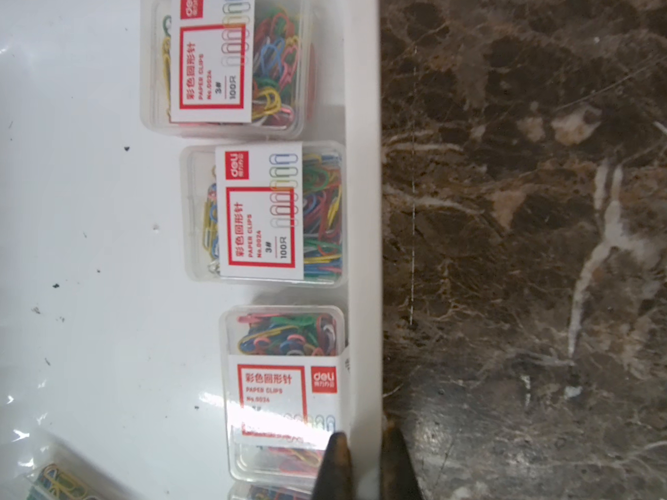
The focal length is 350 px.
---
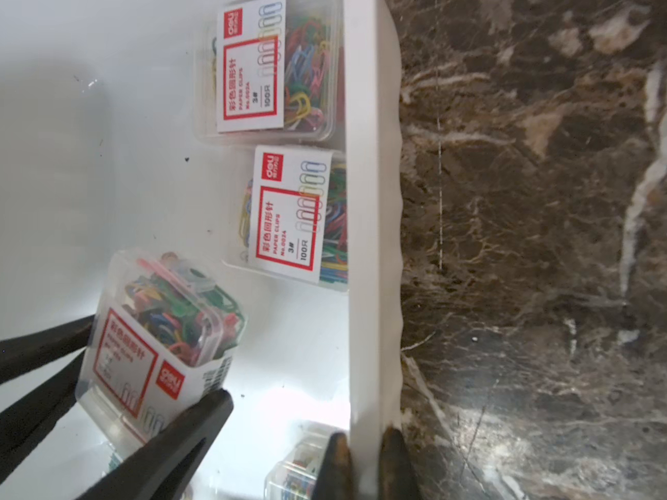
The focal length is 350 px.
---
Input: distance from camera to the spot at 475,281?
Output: Approximately 13.7cm.
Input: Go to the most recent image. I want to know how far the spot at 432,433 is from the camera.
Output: Estimated at 15.0cm.
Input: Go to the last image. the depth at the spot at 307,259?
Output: Estimated at 14.0cm.
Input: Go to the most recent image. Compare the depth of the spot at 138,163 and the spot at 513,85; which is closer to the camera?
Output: The spot at 513,85 is the nearer one.
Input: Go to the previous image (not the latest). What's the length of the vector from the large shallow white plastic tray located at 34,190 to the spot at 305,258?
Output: They're about 14.0cm apart.
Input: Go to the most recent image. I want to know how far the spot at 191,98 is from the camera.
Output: Roughly 19.2cm.
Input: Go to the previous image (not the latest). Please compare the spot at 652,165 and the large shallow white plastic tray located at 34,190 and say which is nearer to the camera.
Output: That would be the spot at 652,165.
